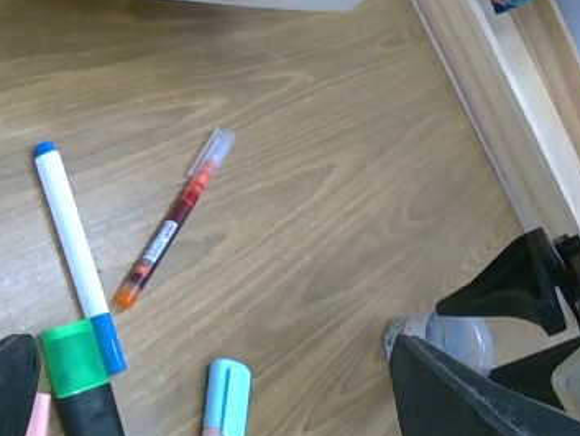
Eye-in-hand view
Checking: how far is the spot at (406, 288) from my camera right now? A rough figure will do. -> I'd estimate 52 cm.
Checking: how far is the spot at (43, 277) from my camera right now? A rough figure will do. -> I'd estimate 31 cm.
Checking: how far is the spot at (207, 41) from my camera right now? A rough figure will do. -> I'd estimate 45 cm.
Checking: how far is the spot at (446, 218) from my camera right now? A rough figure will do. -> I'd estimate 59 cm.
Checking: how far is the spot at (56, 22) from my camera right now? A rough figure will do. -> I'd estimate 36 cm.
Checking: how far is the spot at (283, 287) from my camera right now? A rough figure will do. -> I'd estimate 42 cm.
